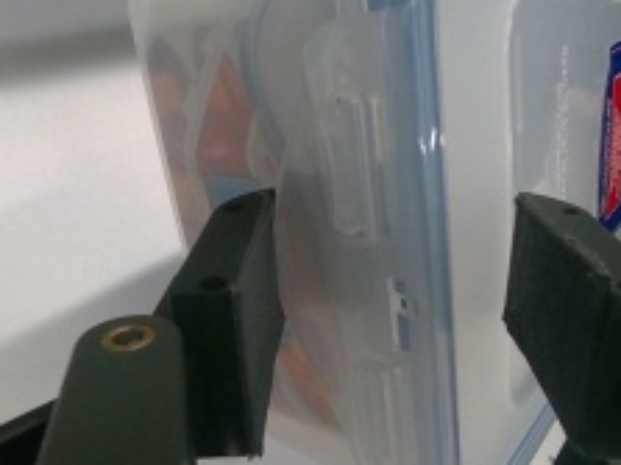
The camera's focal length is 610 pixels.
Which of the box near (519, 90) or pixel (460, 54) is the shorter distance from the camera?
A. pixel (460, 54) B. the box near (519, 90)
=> A.
